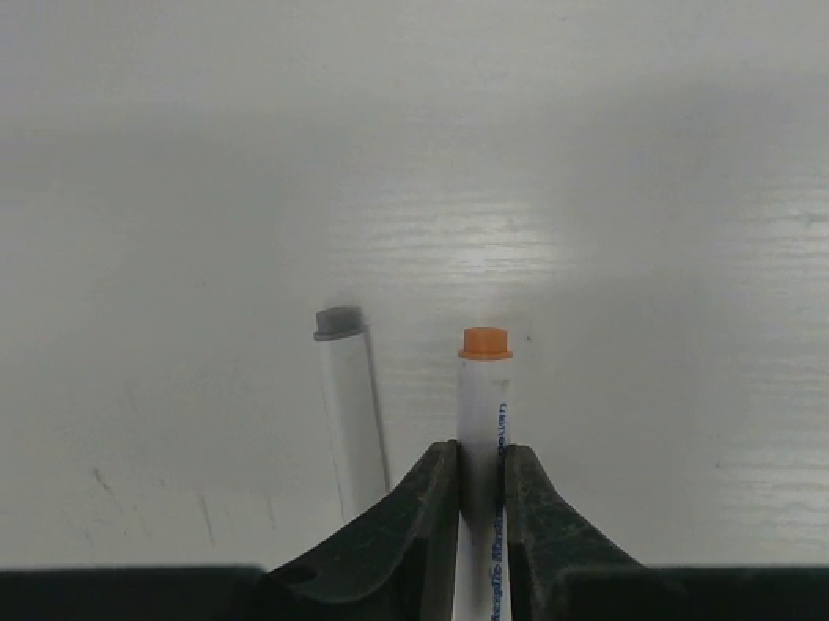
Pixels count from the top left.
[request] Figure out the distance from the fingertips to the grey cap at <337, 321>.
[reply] approximately 2.0 inches
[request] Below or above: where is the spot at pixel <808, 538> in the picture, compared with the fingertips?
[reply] below
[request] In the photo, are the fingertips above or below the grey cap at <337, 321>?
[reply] below
